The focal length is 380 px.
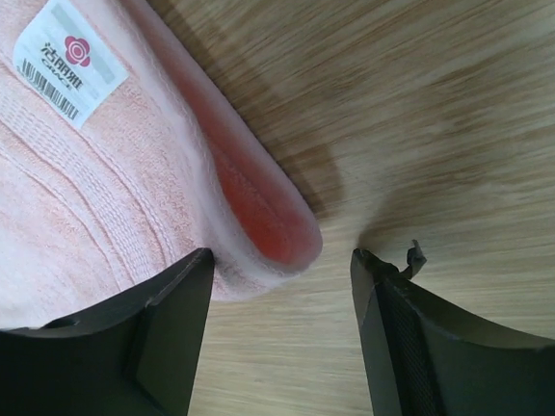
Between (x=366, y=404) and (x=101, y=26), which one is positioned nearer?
(x=101, y=26)

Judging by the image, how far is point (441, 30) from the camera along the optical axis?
0.087 metres

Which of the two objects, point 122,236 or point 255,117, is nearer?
point 255,117

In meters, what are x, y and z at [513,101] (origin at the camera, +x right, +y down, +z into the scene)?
(0.058, -0.026, 0.091)

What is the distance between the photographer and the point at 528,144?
0.316ft

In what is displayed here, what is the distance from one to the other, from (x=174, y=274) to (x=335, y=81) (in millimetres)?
73

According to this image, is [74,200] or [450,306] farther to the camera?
[74,200]

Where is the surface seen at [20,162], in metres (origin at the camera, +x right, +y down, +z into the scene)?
(-0.130, -0.023, 0.193)

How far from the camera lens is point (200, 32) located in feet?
0.374

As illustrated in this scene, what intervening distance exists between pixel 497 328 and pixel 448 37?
6.6 centimetres

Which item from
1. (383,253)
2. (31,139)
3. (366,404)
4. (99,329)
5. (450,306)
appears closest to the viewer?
(99,329)

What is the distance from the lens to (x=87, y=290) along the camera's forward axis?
0.272 meters

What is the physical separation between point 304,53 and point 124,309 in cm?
8.1

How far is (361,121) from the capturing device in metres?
0.112

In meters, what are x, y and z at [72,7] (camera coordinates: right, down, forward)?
(-0.060, -0.059, 0.111)

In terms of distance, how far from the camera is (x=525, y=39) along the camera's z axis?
0.268ft

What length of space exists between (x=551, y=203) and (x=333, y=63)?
0.240 ft

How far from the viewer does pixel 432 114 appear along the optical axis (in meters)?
0.102

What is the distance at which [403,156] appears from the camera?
0.373 feet

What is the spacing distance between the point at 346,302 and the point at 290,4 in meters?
0.129

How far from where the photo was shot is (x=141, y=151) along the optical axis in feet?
0.489

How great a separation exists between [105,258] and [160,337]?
156mm

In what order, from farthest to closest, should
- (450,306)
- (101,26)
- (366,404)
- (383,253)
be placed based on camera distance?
1. (366,404)
2. (383,253)
3. (101,26)
4. (450,306)
